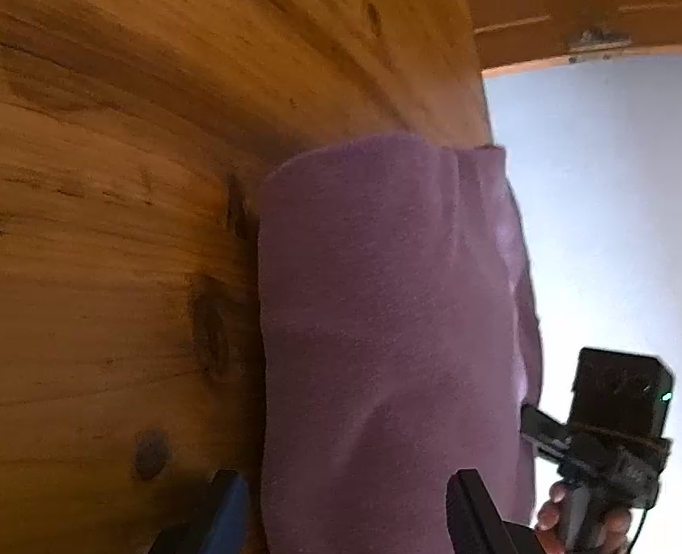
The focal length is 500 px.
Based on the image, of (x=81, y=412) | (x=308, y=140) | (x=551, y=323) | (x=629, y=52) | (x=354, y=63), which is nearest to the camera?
(x=81, y=412)

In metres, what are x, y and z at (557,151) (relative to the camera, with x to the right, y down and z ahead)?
(0.685, -0.423, 1.468)

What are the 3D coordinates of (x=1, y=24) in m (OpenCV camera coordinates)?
(-0.087, -0.070, 0.095)

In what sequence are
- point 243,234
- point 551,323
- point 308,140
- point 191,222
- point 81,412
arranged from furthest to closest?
point 551,323 > point 308,140 > point 243,234 > point 191,222 > point 81,412

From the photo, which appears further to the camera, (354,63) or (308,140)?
(354,63)

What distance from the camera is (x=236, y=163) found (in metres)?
0.178

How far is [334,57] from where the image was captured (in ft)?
0.852

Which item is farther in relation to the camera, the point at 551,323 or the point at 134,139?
the point at 551,323

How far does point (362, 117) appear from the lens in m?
0.280

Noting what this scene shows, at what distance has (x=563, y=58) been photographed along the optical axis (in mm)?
1205

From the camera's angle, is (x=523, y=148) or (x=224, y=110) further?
(x=523, y=148)

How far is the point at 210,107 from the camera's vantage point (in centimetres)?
16.8

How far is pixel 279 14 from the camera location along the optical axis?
0.216m

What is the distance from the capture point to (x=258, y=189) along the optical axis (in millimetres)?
187

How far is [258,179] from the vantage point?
0.189 m

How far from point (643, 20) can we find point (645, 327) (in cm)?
92.1

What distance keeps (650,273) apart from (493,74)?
0.754 meters

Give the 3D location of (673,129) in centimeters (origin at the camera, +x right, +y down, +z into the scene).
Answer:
(101.9, -50.2, 125.8)

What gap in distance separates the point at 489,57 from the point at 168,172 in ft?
4.551

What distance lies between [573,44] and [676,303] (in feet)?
2.674

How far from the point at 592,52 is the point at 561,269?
0.682 m

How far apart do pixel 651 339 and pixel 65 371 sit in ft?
5.134

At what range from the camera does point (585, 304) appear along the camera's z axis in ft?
4.636
